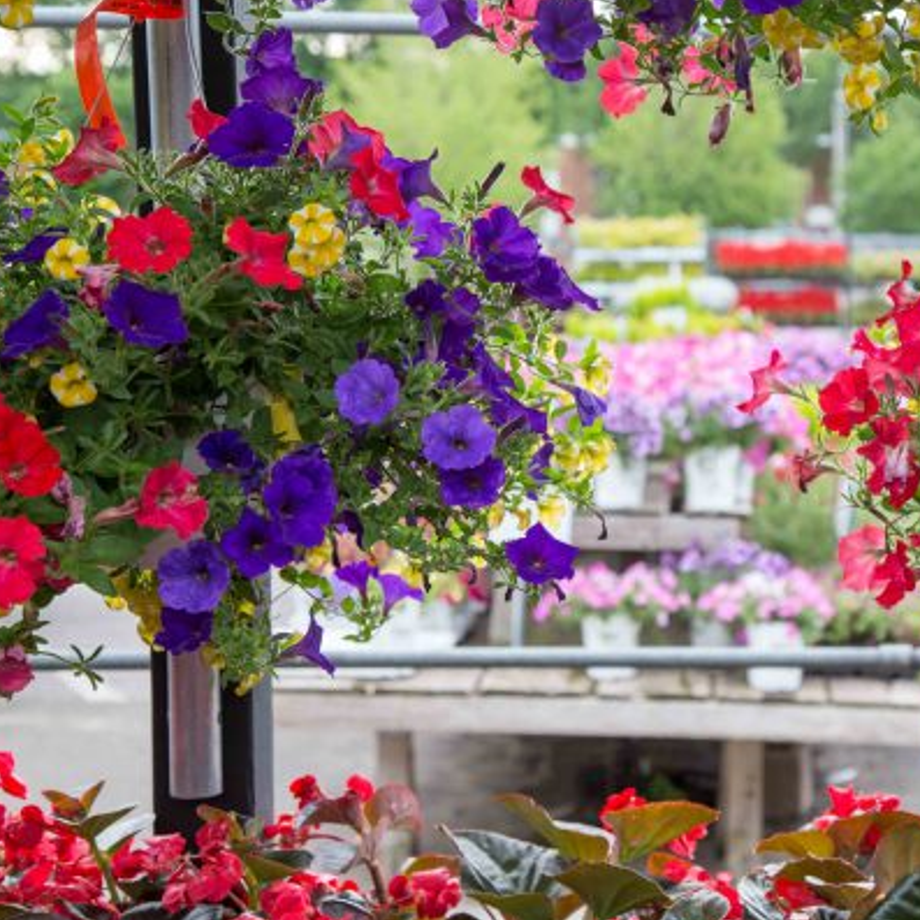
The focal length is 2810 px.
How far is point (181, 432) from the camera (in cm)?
204.4
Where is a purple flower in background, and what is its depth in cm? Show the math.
Location: (302, 497)
Opposite edges: (302, 450), (302, 545)
Size in the image = 545 − 450 = 95 px
Physical size ≈ 6.7 cm
Depth = focal length × physical size ÷ size in the image = 2810 × 6.7 ÷ 95 = 198.2 cm
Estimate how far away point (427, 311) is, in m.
2.058
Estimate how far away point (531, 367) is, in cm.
221.7
